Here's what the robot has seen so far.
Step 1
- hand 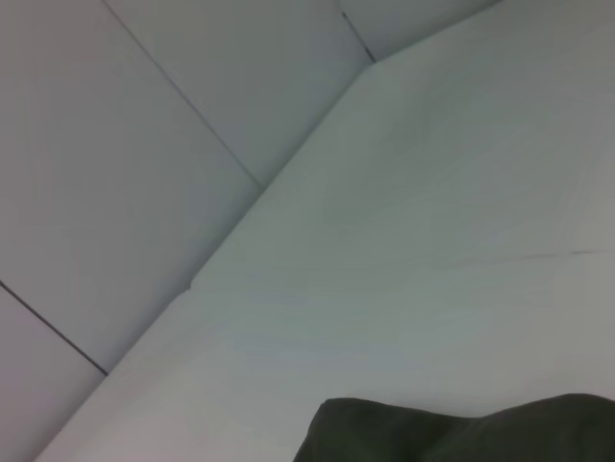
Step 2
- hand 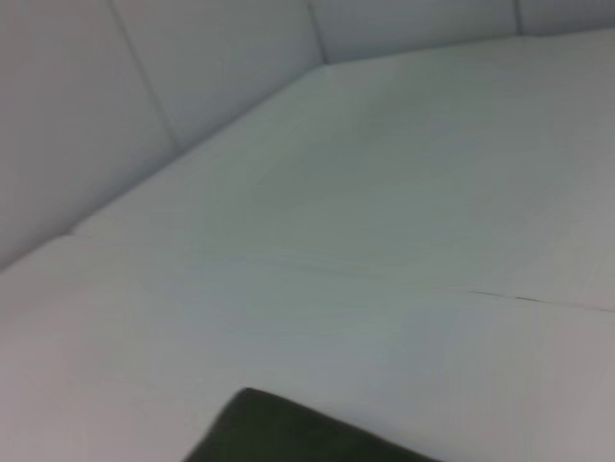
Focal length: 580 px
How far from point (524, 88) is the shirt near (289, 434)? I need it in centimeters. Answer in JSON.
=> {"answer_cm": 53.2}
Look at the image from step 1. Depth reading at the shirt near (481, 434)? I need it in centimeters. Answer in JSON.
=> {"answer_cm": 33.3}
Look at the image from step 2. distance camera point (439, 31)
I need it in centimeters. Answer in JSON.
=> {"answer_cm": 94.2}
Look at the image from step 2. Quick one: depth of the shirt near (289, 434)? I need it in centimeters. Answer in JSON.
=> {"answer_cm": 32.2}
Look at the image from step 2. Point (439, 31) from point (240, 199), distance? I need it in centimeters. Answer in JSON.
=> {"answer_cm": 49.3}
